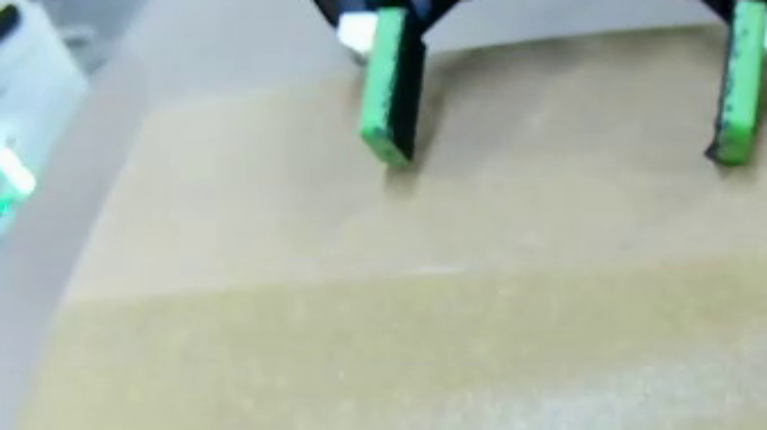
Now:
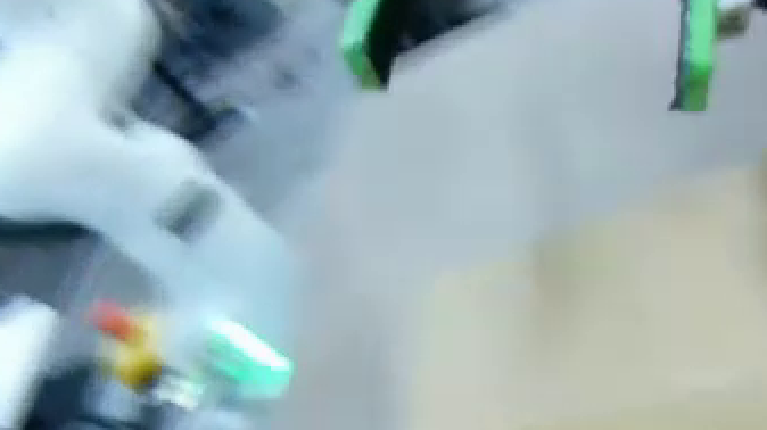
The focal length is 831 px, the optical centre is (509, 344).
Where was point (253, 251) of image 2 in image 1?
[46, 79]
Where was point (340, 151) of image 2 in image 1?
out of view
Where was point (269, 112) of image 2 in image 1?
out of view
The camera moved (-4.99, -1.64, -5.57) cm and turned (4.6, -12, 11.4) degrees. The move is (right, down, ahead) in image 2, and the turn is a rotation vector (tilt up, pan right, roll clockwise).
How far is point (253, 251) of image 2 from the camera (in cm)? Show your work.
Match in image 1: (46, 79)
Lens distortion: too large to triangulate
Depth by eye ≈ 73.4 cm
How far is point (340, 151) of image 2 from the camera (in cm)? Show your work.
Match in image 1: out of view, so can't triangulate
Depth by eye ≈ 71.2 cm
